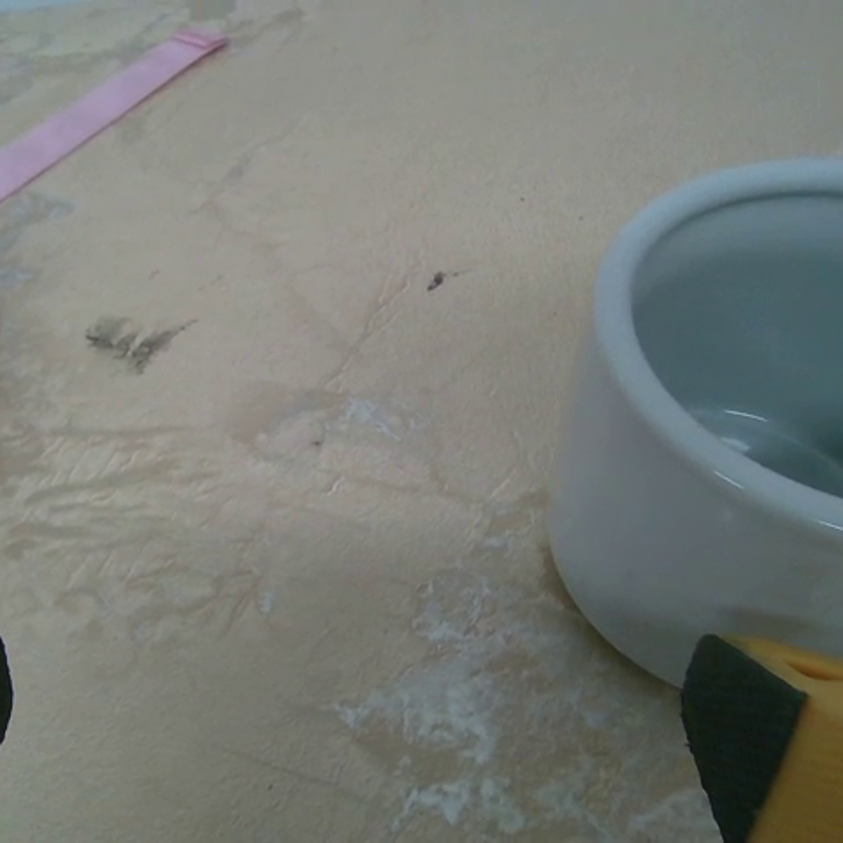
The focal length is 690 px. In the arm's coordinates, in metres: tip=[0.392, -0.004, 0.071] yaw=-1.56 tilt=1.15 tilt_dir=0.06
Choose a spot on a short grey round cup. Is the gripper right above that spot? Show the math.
Short grey round cup: pixel (726, 496)
Going straight down, the gripper lands at: (384, 773)
Offset right in the picture ≈ 0.051 m
Offset up in the picture ≈ 0.016 m
Picture right, in the arm's axes = (cos(yaw), sin(yaw)) = (cos(-1.56), sin(-1.56)) = (0.011, -1.000)
Picture up, in the arm's axes = (-sin(yaw), cos(yaw)) = (1.000, 0.011)
Move = offset right * picture right + offset up * picture up = 0.051 * (0.011, -1.000) + 0.016 * (1.000, 0.011) = (0.017, -0.051) m
Target = tip + move = (0.392, -0.004) + (0.017, -0.051) = (0.409, -0.055) m
Length of the move = sqrt(0.017^2 + (-0.051)^2) = 0.054 m
Lined up (within 0.02 m)? 0.054 >= 0.02, so no
